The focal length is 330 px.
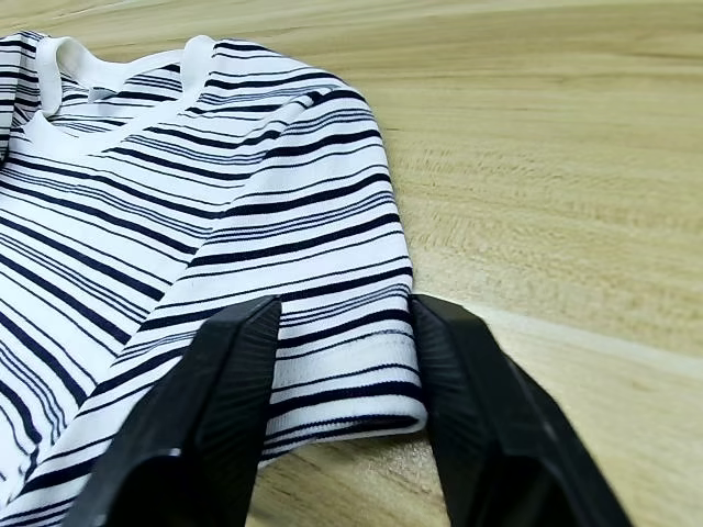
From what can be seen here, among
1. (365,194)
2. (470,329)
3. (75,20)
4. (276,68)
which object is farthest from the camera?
(75,20)

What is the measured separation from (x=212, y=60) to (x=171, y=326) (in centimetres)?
15.7

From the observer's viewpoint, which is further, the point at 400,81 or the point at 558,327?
the point at 400,81

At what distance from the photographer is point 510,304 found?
9.7cm

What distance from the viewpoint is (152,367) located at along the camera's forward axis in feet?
0.34

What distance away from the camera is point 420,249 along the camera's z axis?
11.3cm

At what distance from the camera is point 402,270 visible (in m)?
0.10

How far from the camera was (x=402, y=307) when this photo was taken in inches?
3.64

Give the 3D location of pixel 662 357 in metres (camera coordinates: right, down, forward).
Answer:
(0.078, 0.019, 0.082)

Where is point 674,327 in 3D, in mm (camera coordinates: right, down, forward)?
(83, 12, 85)

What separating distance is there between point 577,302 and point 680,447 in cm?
3.9

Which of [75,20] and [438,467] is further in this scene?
[75,20]

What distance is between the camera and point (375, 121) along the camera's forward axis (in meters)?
0.14

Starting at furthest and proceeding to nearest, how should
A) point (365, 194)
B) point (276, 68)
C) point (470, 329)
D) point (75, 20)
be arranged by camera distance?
point (75, 20)
point (276, 68)
point (365, 194)
point (470, 329)

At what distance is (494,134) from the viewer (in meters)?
0.13

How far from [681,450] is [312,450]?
8.5 centimetres

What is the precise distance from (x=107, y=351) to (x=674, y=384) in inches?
6.71

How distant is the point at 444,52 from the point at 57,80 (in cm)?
26.5

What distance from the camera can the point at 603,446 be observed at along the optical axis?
77 mm

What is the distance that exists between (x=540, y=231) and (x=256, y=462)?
0.10 metres

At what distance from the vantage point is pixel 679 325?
8.5 cm

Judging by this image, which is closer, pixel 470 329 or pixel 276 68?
pixel 470 329

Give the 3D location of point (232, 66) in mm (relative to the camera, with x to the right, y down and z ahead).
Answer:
(-64, -114, 179)
